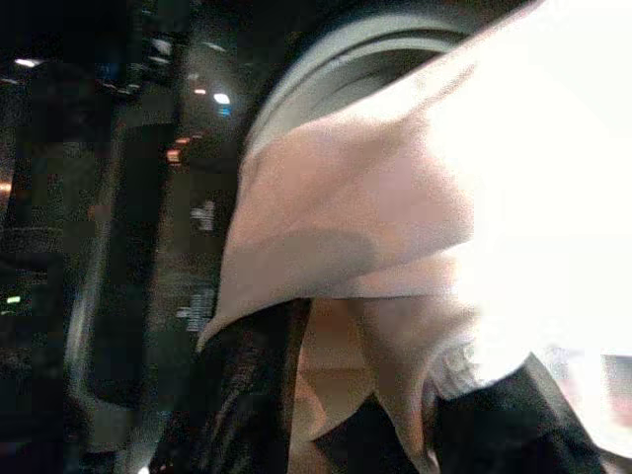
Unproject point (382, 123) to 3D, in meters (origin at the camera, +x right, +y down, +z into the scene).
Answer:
(0.013, -0.024, 0.086)

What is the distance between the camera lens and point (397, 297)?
0.066 m

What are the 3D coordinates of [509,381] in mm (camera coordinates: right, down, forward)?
(27, 20, 56)

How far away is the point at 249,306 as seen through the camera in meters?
0.070

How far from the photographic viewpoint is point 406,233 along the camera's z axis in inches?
2.55

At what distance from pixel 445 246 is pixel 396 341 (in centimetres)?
1.7

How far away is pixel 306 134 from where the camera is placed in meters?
0.096

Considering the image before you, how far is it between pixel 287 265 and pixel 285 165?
32 mm

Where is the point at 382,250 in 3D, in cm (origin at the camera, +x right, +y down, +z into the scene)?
(1.0, 0.2, 6.5)

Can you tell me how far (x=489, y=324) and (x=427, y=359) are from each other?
0.010 m

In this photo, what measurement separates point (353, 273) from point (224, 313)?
0.024 meters

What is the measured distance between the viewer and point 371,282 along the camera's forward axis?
0.066 m

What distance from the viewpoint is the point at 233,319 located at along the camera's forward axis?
0.070m

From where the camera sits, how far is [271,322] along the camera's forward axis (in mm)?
66

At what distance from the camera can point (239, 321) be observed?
69 millimetres

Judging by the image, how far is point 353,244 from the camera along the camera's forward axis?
6.7 centimetres
